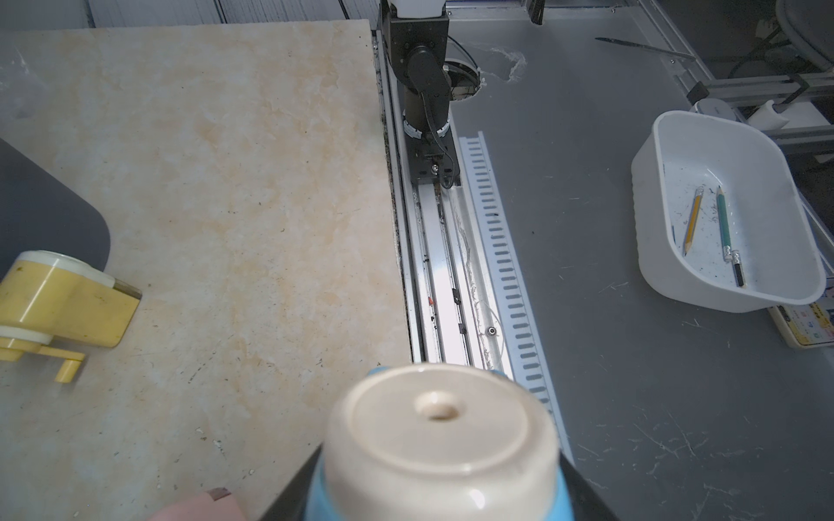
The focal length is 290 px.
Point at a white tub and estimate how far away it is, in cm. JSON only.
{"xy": [699, 150], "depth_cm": 41.5}
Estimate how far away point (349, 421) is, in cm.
6.2
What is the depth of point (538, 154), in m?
0.433
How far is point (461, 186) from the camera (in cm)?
40.3
